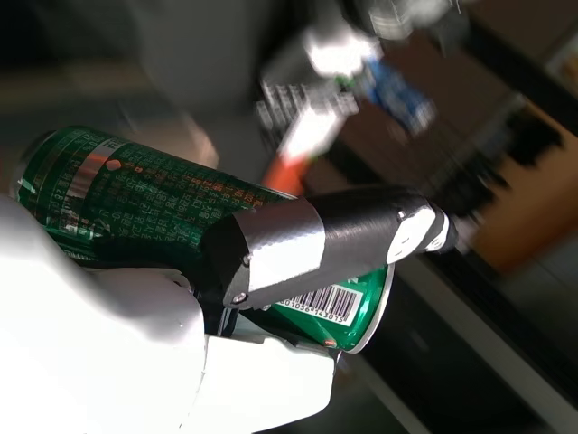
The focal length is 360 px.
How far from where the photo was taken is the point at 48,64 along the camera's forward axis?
23.1 cm

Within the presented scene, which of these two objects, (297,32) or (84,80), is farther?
(297,32)

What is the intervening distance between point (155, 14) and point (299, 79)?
187 mm

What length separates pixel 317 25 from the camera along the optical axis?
34.3cm

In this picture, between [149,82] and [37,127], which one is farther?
[149,82]

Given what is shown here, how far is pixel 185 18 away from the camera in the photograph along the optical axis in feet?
0.912

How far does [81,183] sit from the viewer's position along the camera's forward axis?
0.371 feet

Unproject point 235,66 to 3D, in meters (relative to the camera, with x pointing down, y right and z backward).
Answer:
(-0.157, -0.058, -0.364)

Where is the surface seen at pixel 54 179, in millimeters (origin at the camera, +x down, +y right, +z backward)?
(-13, -77, -114)

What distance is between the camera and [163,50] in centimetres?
28.6

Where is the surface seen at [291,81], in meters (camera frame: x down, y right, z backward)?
(-0.159, -0.001, -0.411)

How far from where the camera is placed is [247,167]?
562 mm

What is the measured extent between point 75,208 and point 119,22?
0.632ft

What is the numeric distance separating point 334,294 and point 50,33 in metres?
0.237

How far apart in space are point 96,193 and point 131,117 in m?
0.163

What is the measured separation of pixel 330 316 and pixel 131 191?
7.8cm

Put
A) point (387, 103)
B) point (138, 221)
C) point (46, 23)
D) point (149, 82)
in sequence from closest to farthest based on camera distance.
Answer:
point (138, 221)
point (46, 23)
point (149, 82)
point (387, 103)

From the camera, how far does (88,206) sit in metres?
0.112

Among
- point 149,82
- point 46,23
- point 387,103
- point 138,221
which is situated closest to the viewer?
point 138,221

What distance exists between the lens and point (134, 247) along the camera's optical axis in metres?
0.112

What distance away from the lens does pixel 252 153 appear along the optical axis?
1.763 ft

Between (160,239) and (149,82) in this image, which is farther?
(149,82)

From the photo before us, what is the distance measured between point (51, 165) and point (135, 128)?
14.4 cm
